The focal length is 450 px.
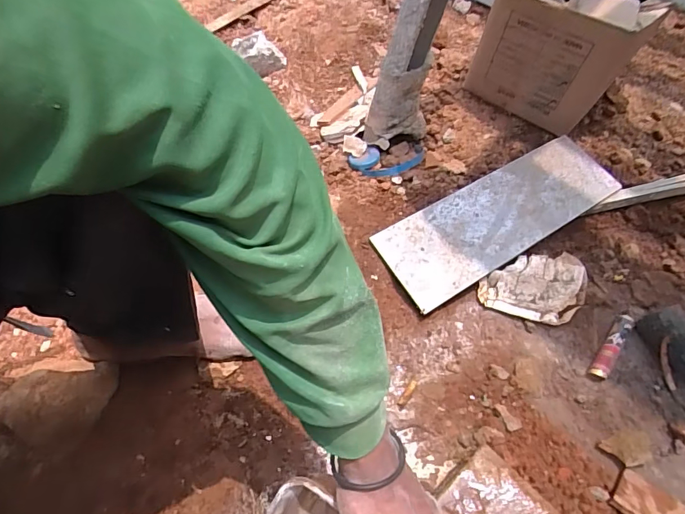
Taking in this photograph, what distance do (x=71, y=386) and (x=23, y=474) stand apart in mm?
98

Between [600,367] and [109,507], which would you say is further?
[600,367]

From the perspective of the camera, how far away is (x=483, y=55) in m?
0.822

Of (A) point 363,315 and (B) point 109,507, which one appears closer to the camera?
(A) point 363,315

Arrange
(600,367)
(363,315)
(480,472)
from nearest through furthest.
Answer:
(363,315), (480,472), (600,367)

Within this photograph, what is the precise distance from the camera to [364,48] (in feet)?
3.102

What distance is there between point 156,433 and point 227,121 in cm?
49.0

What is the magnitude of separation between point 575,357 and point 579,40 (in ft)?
1.597

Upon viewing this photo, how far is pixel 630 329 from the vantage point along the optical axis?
659mm

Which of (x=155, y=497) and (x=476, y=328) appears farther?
(x=476, y=328)

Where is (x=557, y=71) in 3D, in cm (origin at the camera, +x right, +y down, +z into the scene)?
(36.4, -31.3, 75.2)

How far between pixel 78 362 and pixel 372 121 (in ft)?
1.860

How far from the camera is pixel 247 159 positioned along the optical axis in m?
0.180

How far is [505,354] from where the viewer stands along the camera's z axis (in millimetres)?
643

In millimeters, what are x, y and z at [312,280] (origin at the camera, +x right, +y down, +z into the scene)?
(-15, 12, 219)

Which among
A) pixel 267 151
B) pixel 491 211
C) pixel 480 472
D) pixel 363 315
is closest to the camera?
pixel 267 151

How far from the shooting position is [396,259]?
0.695 meters

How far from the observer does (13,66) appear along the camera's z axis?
0.123m

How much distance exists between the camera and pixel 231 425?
0.568 metres

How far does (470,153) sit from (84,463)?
0.755 m

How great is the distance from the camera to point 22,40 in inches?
4.87

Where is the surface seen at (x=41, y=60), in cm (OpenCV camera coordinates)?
(-8.6, -5.6, 12.8)

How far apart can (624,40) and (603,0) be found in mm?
90
